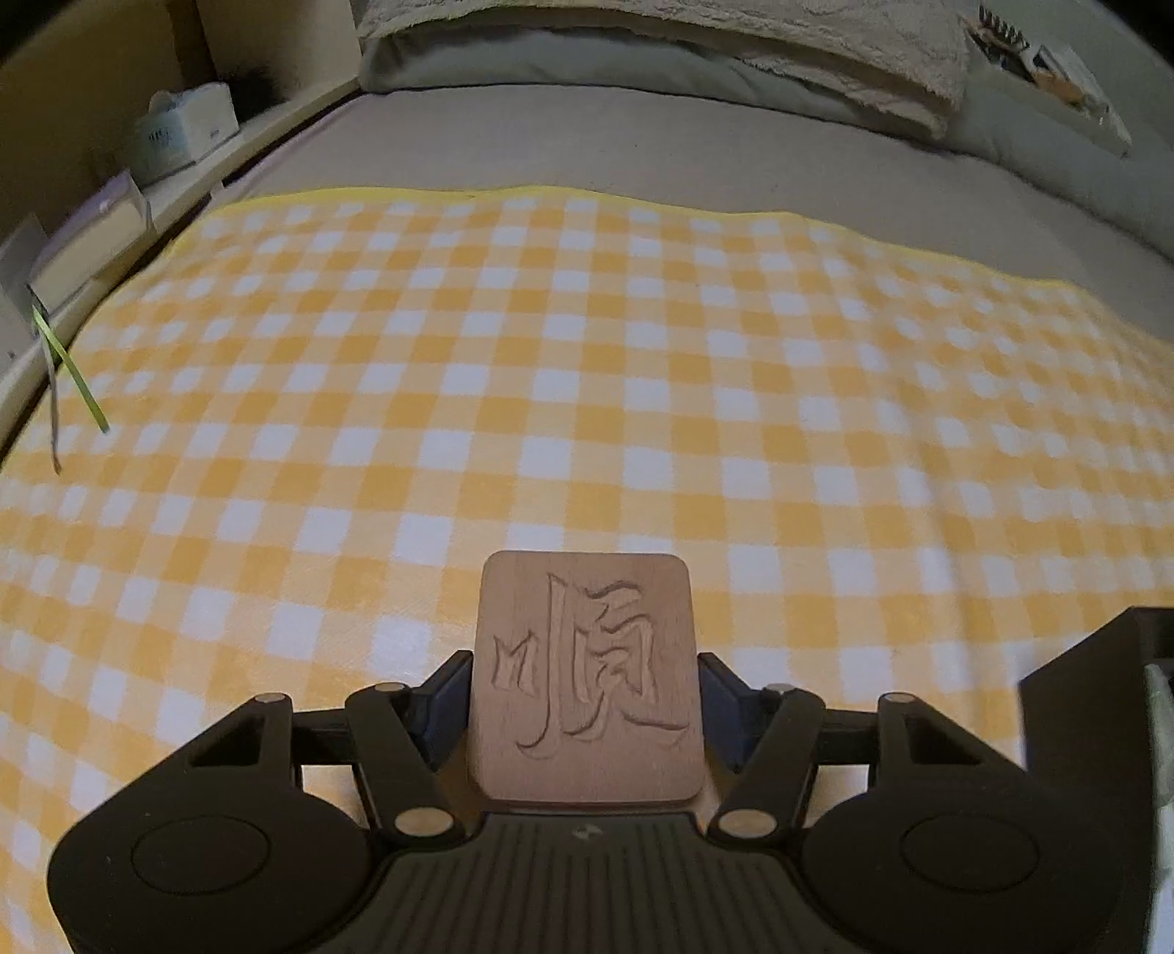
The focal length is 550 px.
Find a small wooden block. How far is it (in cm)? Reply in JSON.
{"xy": [583, 680], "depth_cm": 13.5}
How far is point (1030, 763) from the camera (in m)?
0.142
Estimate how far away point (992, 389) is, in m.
0.239
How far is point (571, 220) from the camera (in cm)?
29.3
